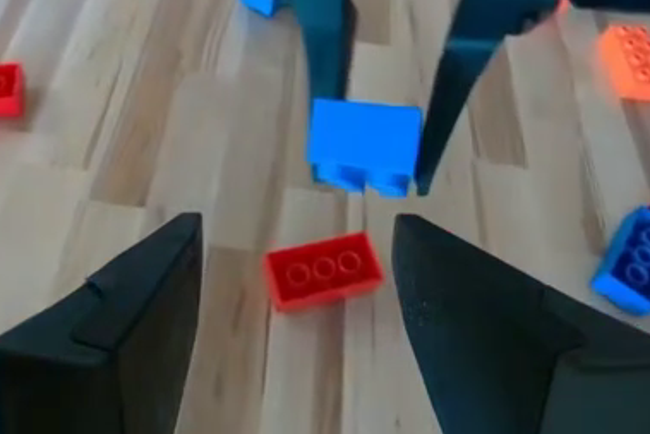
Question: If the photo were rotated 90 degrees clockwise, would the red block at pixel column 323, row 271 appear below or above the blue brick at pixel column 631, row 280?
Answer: Above.

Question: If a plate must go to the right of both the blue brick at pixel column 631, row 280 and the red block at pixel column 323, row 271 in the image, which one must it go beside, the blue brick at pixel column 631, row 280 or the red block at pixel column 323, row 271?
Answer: The blue brick.

